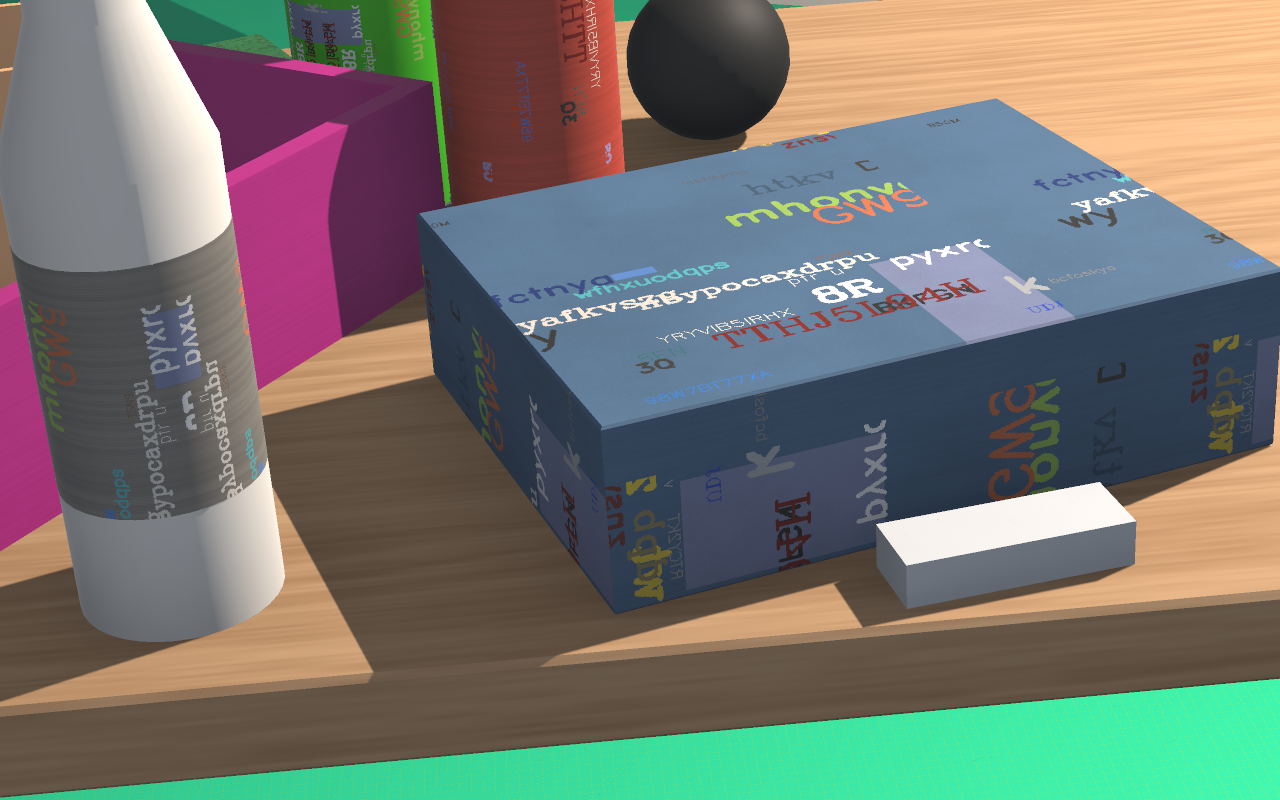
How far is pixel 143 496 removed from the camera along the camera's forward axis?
65.4cm

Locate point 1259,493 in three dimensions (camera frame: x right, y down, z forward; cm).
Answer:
(18.6, 2.8, 71.3)

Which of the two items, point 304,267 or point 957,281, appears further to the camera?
point 304,267

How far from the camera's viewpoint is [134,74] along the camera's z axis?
614mm

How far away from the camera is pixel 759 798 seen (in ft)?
6.545

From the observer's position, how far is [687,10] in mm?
969

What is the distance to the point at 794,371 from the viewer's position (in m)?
0.669

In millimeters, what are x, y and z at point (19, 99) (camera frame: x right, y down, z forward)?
(-162, -78, 618)

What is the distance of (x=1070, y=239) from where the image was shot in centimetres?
74.1

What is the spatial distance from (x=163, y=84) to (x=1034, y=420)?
26.9 cm

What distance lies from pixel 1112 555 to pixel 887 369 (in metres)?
0.084

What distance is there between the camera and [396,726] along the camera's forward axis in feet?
2.166

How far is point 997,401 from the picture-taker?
0.692 meters

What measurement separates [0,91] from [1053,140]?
36.0 cm

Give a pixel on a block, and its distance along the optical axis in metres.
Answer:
(1005, 544), 0.667 metres

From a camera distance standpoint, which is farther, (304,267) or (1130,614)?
(304,267)

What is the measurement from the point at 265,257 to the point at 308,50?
0.141m

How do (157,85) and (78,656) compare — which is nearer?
(157,85)
